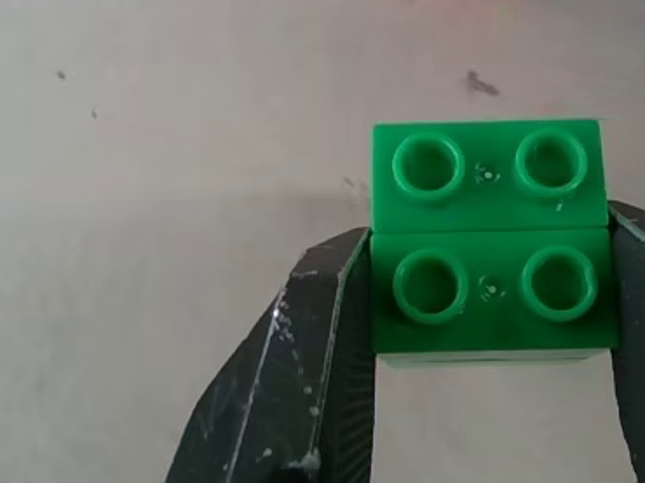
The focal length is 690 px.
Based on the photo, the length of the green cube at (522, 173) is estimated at 3.2 cm.
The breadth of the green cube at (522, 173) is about 1.5 cm.
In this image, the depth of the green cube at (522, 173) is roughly 9.5 cm.
